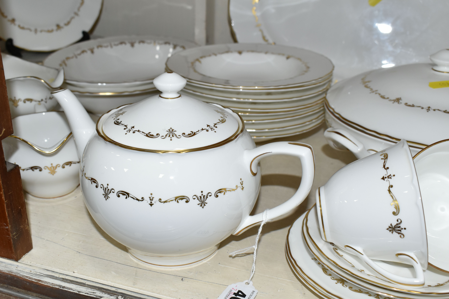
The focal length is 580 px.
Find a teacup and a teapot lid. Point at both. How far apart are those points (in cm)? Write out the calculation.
Teacup: at (376, 212), depth ~ 42.9 cm
Teapot lid: at (169, 121), depth ~ 44.8 cm
Difference in the image plane ~ 16.9 cm
Depth difference = 44.8 - 42.9 = 1.9 cm
Distance = sqrt(difference in the image plane**2 + depth difference**2) = sqrt(16.9**2 + 1.9**2) = 17.0 cm
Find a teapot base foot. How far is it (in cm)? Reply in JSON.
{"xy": [172, 259], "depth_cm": 48.2}
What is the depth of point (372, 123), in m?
0.533
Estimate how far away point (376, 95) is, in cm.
55.6
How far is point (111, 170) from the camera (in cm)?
43.7
